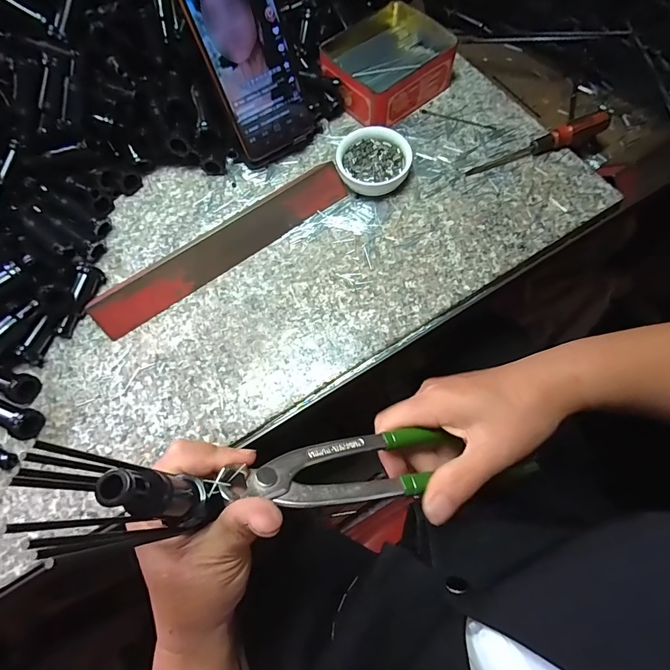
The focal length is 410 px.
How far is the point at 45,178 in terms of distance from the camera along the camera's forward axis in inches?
15.71

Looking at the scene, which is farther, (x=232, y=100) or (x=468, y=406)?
(x=232, y=100)

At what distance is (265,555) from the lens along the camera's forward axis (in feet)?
1.328

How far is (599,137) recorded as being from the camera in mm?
467

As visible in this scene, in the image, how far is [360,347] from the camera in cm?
35.3

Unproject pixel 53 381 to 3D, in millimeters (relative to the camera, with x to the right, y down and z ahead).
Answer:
(-243, 40, 355)

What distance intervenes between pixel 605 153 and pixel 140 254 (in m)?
0.508

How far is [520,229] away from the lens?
1.295 ft

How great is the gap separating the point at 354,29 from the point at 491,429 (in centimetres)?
45.1

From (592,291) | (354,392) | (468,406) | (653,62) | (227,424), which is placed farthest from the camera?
(354,392)

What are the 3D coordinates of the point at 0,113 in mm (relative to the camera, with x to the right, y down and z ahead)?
(-297, -197, 364)

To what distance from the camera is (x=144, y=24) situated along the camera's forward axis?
388 mm

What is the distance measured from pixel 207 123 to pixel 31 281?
21.8 centimetres

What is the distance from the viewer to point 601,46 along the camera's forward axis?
0.465 metres

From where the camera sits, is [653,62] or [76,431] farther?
[653,62]

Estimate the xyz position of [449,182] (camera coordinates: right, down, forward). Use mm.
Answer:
(117, -156, 420)

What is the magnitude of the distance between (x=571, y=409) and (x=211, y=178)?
1.283 feet

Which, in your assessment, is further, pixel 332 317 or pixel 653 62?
pixel 653 62

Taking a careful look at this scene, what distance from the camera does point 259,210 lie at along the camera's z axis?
38.4 cm

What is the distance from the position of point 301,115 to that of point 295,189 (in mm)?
85

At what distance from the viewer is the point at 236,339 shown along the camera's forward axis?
361mm

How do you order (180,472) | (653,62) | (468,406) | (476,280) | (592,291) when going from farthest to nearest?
1. (592,291)
2. (653,62)
3. (476,280)
4. (468,406)
5. (180,472)

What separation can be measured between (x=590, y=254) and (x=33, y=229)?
0.810 m
